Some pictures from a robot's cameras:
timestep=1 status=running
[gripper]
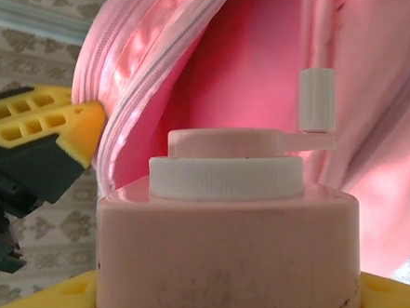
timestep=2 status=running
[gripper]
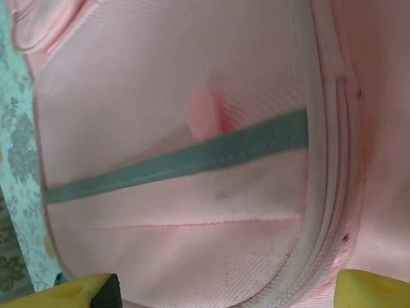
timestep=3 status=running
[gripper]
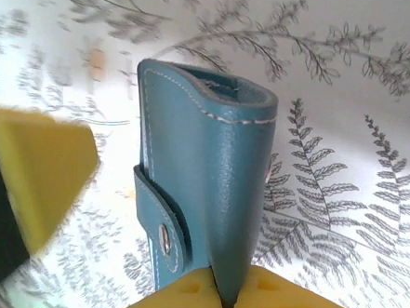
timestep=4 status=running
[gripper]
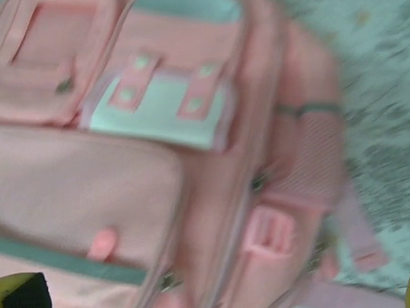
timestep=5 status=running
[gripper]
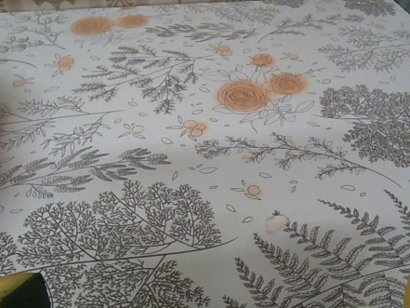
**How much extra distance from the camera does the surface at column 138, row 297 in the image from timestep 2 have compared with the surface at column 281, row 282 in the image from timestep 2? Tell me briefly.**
Approximately 3.9 cm.

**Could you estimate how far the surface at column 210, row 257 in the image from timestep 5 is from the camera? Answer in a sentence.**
It's 19.0 cm away.

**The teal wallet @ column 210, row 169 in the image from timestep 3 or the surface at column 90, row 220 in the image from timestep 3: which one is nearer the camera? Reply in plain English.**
Looks like the teal wallet @ column 210, row 169 in the image from timestep 3.

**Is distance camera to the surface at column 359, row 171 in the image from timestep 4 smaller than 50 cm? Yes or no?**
yes

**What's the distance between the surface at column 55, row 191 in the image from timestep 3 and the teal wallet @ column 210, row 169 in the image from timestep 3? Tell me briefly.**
About 4.2 cm, straight-line.

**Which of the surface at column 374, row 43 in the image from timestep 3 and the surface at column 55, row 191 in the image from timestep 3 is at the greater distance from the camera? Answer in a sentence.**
The surface at column 374, row 43 in the image from timestep 3 is more distant.

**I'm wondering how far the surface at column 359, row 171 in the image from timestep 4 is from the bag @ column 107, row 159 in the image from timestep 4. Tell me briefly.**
About 21.6 cm, straight-line.

